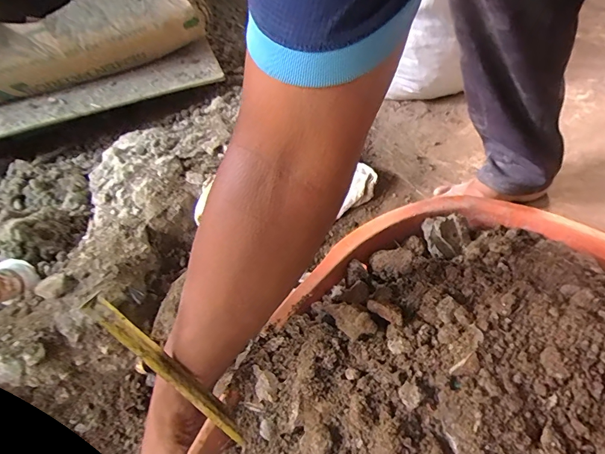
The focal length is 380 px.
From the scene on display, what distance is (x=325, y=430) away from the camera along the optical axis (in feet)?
0.965

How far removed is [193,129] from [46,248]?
0.318 m

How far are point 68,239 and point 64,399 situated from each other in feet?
0.854

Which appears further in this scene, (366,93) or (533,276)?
(533,276)

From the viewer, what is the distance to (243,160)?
24.6 centimetres

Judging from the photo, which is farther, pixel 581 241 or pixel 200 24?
pixel 200 24

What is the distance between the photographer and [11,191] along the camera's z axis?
2.302ft

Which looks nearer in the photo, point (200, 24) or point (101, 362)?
point (101, 362)

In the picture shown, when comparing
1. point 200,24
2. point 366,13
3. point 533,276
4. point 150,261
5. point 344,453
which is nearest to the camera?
point 366,13

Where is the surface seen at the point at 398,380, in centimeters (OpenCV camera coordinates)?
(7.6, 12.1, 29.6)

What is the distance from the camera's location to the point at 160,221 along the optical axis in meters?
0.587

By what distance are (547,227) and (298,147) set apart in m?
0.344

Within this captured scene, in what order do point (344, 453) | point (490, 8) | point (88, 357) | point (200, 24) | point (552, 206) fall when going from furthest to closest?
point (200, 24)
point (552, 206)
point (88, 357)
point (490, 8)
point (344, 453)

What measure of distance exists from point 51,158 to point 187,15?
40.2cm

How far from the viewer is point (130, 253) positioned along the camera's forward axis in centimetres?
54.9

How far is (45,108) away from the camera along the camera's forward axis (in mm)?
770

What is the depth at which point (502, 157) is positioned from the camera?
1.873 feet

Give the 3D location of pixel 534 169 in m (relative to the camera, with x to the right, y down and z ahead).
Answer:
(0.346, -0.086, 0.549)

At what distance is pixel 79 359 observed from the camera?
18.61 inches

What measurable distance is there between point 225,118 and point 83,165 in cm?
29.8

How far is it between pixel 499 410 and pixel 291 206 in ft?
0.642

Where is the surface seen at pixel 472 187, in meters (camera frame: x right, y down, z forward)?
(0.281, -0.065, 0.611)

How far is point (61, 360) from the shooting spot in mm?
468
